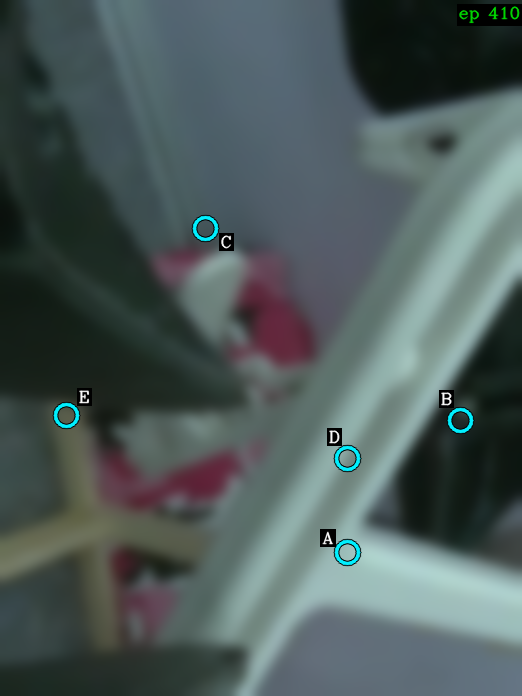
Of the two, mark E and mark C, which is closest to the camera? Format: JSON {"answer": "mark E"}
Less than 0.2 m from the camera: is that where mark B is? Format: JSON {"answer": false}
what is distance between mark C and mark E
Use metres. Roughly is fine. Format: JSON {"answer_m": 0.21}
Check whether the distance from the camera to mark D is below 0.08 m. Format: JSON {"answer": false}
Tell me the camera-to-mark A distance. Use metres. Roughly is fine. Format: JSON {"answer_m": 0.17}
